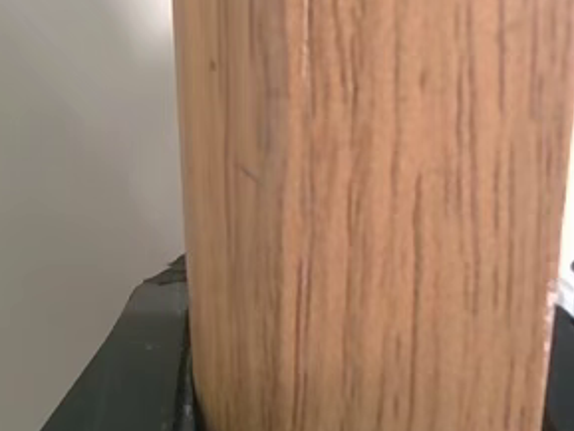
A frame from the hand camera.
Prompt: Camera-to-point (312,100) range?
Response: Somewhere near 5.6 centimetres.

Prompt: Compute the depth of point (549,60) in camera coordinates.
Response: I'd estimate 5.8 centimetres.

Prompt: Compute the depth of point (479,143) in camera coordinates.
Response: 5.8 centimetres.

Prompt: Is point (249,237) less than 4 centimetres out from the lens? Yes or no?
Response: No

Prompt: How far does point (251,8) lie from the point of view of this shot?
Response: Roughly 5.6 centimetres.

